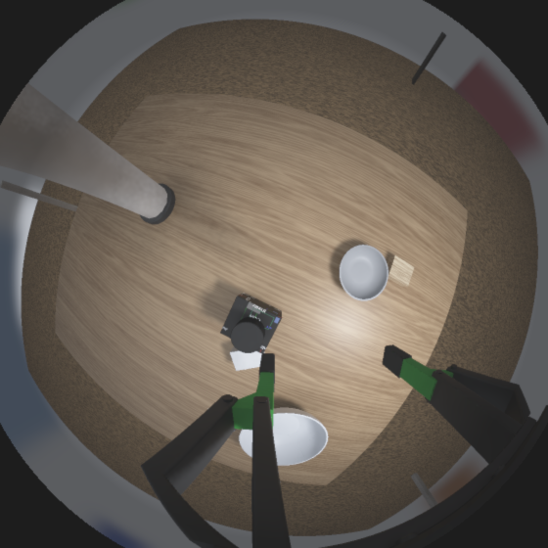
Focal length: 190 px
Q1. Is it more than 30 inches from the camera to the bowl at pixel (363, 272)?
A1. No

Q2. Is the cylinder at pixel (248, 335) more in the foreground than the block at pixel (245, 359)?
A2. Yes

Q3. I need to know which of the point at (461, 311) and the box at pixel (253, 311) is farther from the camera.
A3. The point at (461, 311)

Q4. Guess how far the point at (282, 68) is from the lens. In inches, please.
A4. 49 inches

